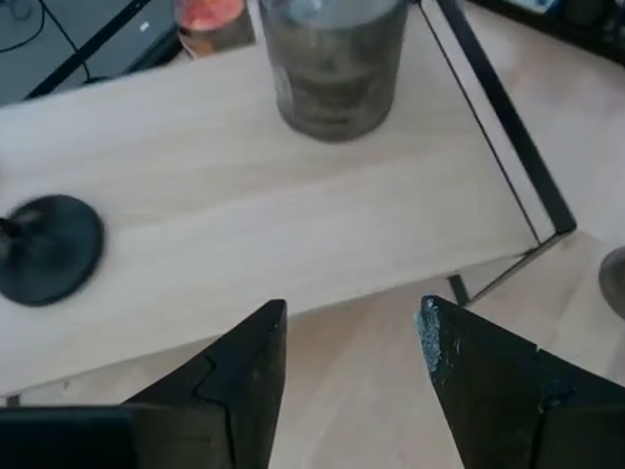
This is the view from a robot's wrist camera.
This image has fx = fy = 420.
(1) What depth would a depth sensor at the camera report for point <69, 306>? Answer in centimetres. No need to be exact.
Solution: I'd estimate 24cm.
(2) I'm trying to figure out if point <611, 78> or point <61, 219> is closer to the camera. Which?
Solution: I'd say point <61, 219>.
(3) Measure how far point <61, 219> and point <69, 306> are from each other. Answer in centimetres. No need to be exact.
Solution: It comes to 5cm.
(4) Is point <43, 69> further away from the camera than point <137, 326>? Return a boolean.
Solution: true
